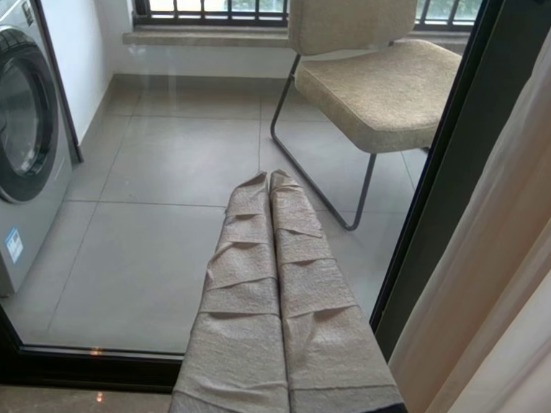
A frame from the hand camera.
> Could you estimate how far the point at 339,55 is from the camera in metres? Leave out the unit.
1.58
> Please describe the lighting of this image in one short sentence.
The scene is lit by soft daylight entering from the window at the back.
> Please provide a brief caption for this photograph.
Wrapped gripper facing a tiled balcony
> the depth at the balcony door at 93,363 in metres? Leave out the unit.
1.04
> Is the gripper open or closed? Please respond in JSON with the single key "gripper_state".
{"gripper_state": "closed"}
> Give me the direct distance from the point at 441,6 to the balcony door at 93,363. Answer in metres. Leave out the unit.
1.73
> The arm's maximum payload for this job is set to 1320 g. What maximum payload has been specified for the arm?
1320 g
